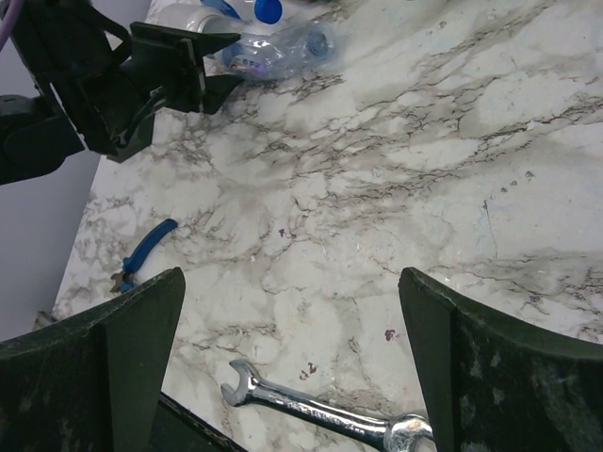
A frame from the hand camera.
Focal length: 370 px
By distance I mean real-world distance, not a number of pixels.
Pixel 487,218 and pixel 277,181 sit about nine inches from each other.
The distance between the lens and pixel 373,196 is thirteen inches.
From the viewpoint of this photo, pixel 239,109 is nineteen inches away.
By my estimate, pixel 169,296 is five inches from the camera.
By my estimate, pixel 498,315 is four inches from the camera.
